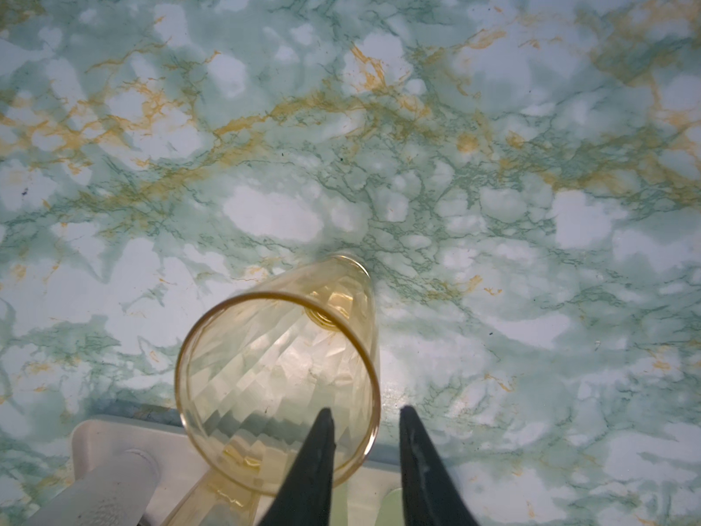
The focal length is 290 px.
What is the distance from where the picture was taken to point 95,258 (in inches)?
11.01

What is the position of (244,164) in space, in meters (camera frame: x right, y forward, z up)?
(-0.085, 0.243, 0.076)

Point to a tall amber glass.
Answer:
(281,378)

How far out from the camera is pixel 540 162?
21.2cm

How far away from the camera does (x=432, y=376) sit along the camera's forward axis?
0.839 ft

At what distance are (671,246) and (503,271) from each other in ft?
0.403

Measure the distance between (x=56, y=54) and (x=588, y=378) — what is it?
0.502 metres

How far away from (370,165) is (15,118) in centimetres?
30.7

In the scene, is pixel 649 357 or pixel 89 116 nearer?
pixel 649 357

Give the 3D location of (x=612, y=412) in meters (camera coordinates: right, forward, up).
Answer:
(0.220, 0.240, -0.118)

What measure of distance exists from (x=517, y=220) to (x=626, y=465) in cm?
22.5

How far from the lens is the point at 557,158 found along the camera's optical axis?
210 millimetres

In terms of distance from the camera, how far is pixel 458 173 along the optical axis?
0.727 feet

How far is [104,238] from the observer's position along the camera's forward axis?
27.4 cm

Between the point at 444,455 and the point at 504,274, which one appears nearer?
the point at 504,274

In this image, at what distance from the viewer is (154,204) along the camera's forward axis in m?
0.261

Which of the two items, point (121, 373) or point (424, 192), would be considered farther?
point (121, 373)

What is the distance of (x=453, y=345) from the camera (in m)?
0.248
